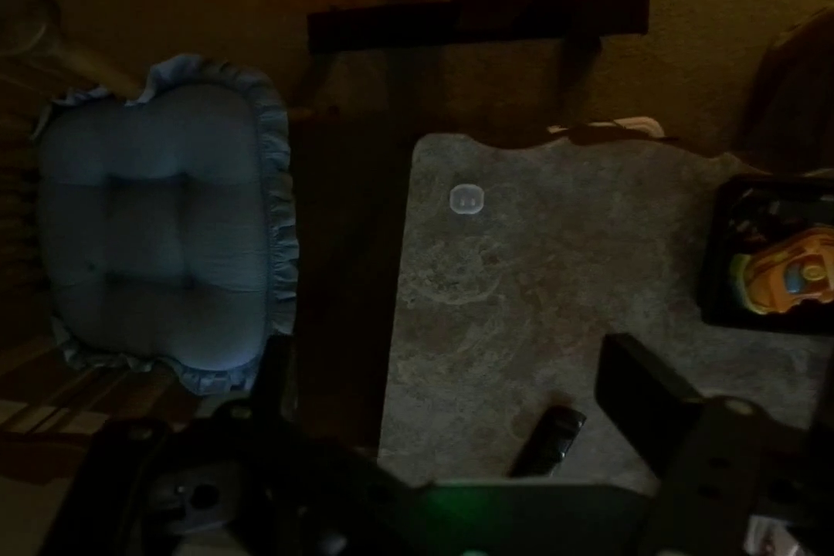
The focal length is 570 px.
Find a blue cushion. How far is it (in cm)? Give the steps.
Position in the image: (154, 225)
Edges: (153, 66), (180, 380)
Size in the image = √((180 - 153)² + (380 - 66)²) = 315 px
Physical size ≈ 46.9 cm
Depth = focal length · physical size / size in the image = 570 · 46.9 / 315 = 84.9 cm
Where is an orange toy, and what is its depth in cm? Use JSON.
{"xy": [791, 271], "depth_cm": 59.9}
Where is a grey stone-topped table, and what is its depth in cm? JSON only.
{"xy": [525, 255], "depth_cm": 68.5}
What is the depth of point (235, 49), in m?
1.246
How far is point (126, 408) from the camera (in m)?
0.762
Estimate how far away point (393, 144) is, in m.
1.242
